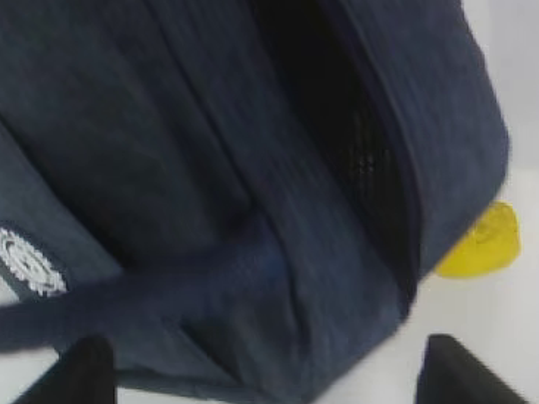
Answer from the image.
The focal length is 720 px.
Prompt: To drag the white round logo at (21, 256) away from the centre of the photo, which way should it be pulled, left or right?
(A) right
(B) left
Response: (B) left

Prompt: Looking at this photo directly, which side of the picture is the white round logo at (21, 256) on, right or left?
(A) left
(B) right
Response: (A) left

